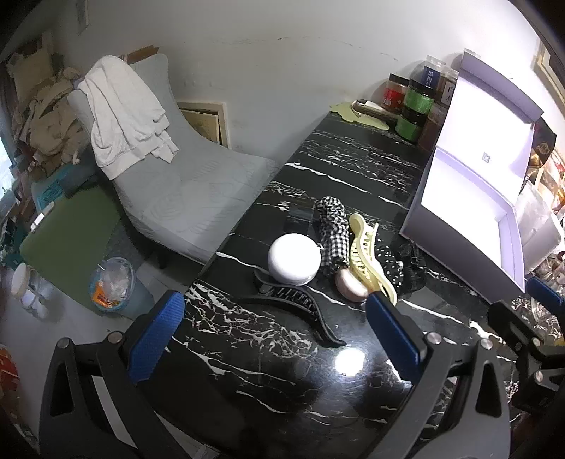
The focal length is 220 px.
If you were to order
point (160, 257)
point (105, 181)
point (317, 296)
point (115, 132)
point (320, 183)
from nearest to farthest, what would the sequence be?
point (317, 296)
point (320, 183)
point (115, 132)
point (105, 181)
point (160, 257)

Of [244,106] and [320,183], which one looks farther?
[244,106]

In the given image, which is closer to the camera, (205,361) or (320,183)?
(205,361)

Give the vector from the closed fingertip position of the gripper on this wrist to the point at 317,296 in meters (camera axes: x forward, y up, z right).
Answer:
(0.077, -0.035, 0.043)

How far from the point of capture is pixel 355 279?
19.4cm

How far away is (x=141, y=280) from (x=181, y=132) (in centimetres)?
76.5

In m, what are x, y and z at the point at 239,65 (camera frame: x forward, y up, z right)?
(0.613, 0.576, -0.129)

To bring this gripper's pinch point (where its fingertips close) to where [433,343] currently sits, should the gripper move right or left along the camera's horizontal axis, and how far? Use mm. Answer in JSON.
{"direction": "right", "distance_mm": 60}

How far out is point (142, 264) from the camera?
1004 millimetres

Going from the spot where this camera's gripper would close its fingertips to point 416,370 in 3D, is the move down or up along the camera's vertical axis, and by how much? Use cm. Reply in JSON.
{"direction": "down", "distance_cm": 1.7}

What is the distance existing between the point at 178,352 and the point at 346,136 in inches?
18.39

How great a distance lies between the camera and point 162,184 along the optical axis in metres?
0.670

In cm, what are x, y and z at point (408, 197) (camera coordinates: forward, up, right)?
(30.4, 4.6, 21.7)

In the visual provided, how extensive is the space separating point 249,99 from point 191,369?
2.684ft

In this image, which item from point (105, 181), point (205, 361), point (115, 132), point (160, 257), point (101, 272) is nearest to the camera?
point (205, 361)

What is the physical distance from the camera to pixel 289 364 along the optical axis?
16.5 centimetres

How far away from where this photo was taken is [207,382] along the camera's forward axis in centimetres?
15.0

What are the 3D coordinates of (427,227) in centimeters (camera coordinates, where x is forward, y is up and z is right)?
(22.0, -0.2, 18.7)

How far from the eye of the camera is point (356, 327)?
0.186 metres

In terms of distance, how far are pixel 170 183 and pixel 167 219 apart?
0.151 m

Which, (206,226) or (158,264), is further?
(158,264)

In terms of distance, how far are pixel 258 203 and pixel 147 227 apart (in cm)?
51.1

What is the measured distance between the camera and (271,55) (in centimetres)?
54.6

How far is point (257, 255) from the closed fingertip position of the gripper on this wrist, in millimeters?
107

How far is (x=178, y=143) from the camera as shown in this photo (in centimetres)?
74.7

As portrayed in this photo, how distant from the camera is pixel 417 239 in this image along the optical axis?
241 millimetres

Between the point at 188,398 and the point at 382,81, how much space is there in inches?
30.01
